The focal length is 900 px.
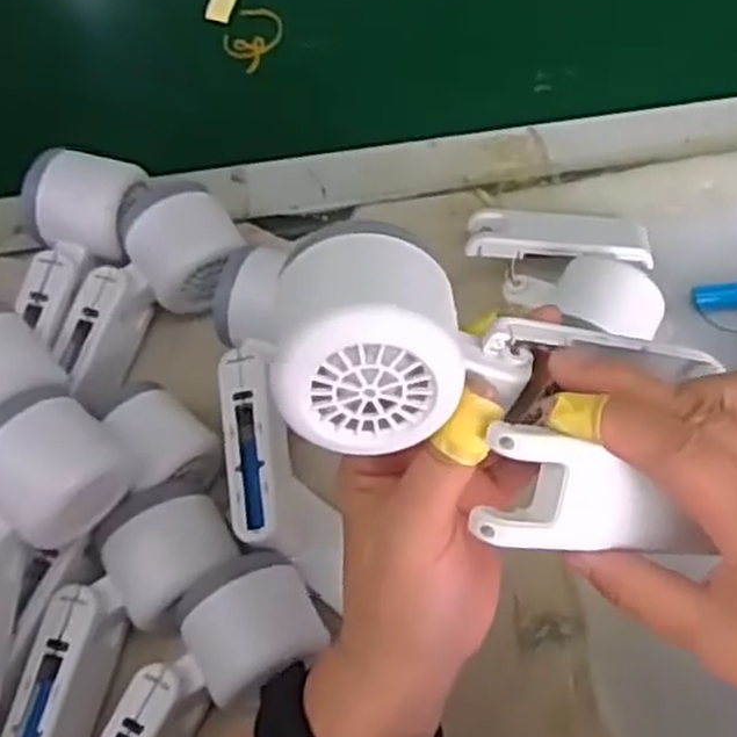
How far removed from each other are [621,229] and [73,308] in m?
0.307

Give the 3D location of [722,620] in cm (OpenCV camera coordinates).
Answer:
(11.0, 7.8, 26.6)

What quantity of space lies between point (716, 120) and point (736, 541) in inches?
14.66

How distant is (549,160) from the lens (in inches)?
21.82

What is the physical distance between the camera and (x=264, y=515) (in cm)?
44.2

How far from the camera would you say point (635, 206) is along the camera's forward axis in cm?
52.3

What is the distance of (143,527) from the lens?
1.454ft

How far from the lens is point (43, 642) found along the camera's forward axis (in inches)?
17.33

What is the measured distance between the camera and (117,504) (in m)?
0.449

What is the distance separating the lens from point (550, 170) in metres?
0.553

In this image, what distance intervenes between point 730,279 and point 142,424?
1.072 feet

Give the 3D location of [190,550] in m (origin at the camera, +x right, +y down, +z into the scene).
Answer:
(-0.082, 0.087, 0.445)

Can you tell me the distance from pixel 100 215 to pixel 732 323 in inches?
13.93

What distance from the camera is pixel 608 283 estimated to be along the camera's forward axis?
460 mm

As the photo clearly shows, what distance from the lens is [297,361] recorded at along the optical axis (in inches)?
10.53

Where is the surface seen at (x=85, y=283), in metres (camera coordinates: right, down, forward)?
(-0.150, -0.046, 0.516)
